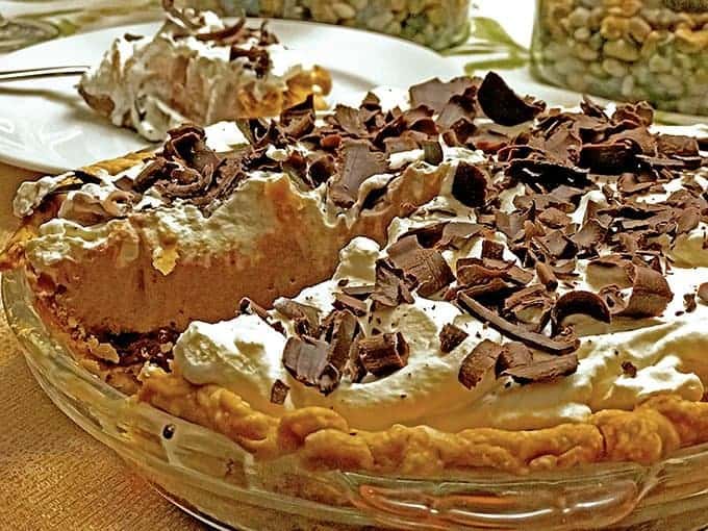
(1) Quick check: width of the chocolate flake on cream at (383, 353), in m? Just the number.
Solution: 0.014
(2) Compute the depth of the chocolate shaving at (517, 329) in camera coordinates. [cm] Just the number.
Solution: 53.0
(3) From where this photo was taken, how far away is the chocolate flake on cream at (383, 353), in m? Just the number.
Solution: 0.519
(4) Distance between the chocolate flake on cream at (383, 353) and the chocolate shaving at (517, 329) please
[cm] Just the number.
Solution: 4.1
